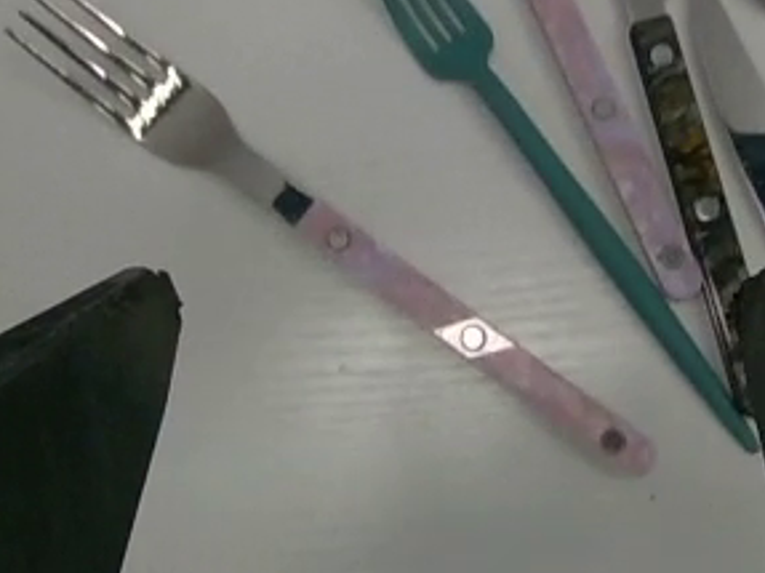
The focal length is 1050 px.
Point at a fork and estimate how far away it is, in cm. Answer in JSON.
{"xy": [105, 67], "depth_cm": 30.8}
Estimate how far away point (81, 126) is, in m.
0.31
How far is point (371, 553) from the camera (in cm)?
27.7
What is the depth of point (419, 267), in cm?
29.3
